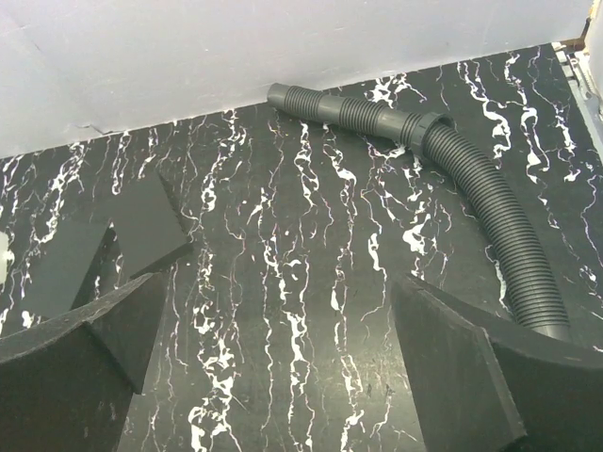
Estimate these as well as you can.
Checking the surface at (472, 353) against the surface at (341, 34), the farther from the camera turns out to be the surface at (341, 34).
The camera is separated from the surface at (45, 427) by 7 centimeters.
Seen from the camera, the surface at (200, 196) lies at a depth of 65 centimeters.
